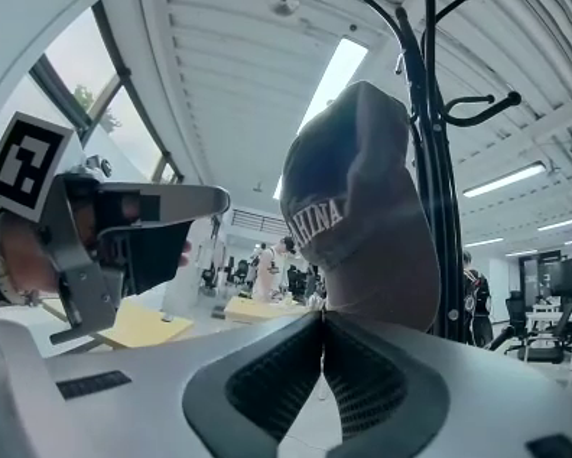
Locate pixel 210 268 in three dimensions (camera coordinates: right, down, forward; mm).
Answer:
(-1465, 762, 4246)

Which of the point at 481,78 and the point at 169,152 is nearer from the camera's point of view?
the point at 481,78

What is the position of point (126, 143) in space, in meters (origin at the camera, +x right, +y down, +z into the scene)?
(-2.022, -0.977, 2.362)

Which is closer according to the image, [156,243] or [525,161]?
[156,243]

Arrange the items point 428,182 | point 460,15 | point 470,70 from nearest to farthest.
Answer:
point 428,182 < point 460,15 < point 470,70

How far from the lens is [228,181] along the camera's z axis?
4489mm

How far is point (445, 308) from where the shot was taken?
19.9cm

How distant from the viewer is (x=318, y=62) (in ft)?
5.214

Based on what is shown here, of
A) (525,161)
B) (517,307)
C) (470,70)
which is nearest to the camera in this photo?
(470,70)

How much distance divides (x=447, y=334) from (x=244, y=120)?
9.771ft

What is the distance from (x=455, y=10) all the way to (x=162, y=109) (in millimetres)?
3150

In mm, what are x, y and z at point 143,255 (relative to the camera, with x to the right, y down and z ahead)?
(-126, 25, 184)

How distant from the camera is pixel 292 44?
1.461 metres

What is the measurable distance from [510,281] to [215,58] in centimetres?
664.3

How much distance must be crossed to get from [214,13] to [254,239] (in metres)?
3.595

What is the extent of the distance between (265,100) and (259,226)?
8.438ft

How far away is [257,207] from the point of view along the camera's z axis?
4316 millimetres

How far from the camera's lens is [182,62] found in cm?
185.8

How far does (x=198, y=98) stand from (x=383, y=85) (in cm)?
216.7

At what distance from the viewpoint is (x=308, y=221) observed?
164 millimetres

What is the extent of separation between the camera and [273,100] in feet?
7.198

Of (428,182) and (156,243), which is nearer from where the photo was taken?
(156,243)

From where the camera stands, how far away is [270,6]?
2.935ft
